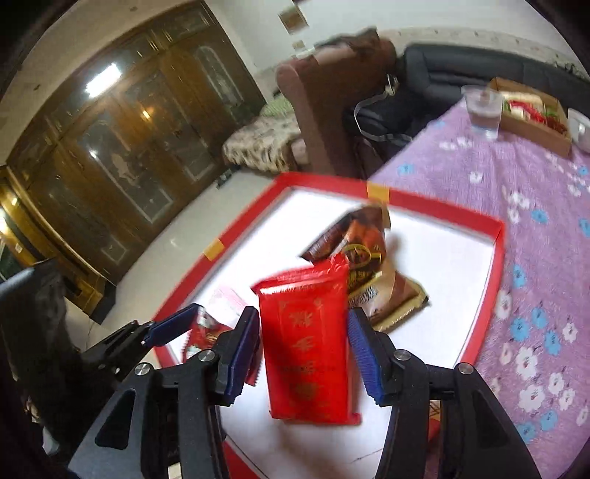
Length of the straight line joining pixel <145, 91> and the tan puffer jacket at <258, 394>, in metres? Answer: Not in view.
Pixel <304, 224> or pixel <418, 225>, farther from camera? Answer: pixel <304, 224>
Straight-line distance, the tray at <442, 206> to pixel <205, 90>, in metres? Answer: 3.06
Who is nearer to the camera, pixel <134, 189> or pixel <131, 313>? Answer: pixel <131, 313>
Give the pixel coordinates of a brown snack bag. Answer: <368, 258>
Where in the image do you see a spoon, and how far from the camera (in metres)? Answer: Not in frame.
